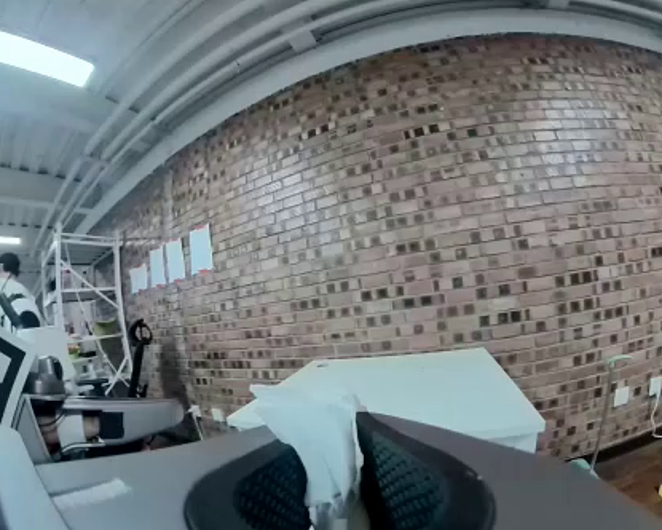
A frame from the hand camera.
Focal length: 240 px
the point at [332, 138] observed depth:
48.4 inches
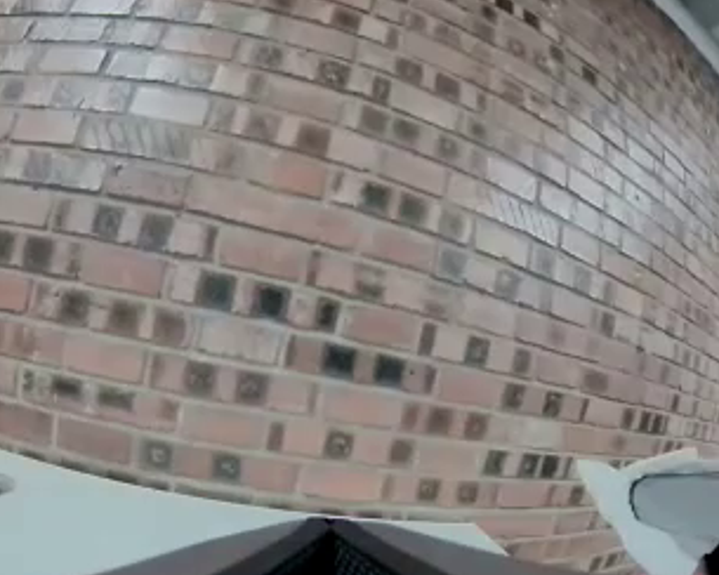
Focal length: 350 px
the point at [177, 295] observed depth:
17.1 inches
